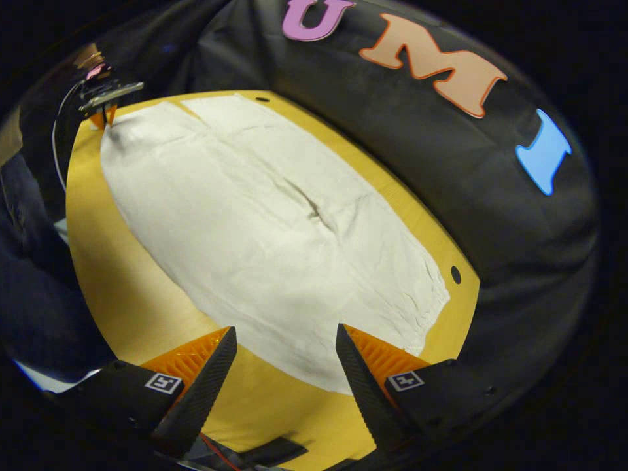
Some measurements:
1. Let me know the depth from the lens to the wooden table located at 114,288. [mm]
147 millimeters
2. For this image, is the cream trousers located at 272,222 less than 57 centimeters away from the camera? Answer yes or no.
yes
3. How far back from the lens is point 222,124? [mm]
373 millimeters
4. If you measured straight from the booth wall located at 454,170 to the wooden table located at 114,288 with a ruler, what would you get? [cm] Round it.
70 centimeters
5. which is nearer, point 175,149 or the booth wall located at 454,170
point 175,149
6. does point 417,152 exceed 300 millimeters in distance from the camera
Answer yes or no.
yes
